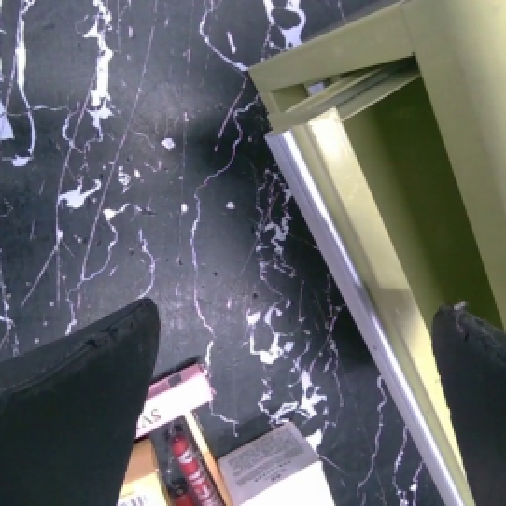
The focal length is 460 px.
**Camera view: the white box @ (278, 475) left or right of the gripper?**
left

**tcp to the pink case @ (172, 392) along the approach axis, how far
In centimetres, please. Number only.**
2.8

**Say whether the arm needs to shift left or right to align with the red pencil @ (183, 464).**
left

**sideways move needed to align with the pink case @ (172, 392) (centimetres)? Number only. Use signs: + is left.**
+7.3

